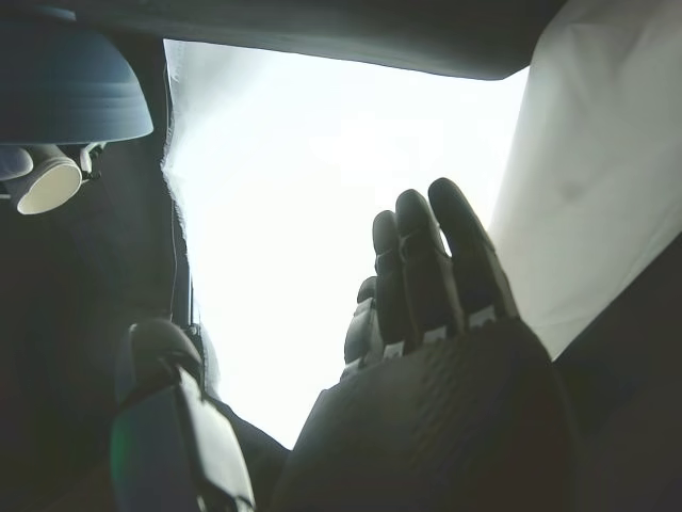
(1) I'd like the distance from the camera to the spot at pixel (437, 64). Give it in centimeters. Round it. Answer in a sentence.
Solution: From the look of it, the spot at pixel (437, 64) is 23 centimeters from the camera.
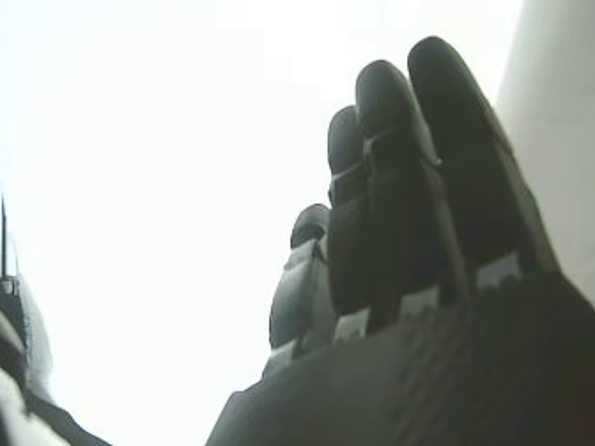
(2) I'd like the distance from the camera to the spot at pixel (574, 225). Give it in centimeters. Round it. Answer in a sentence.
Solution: From the look of it, the spot at pixel (574, 225) is 30 centimeters from the camera.
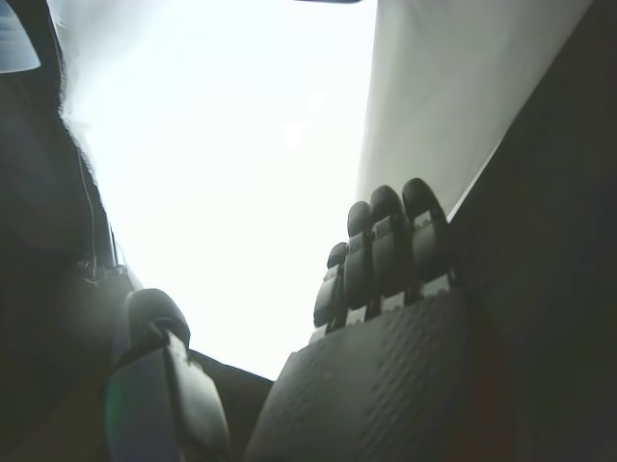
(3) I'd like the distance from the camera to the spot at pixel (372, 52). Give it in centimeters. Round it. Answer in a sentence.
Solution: From the look of it, the spot at pixel (372, 52) is 28 centimeters from the camera.
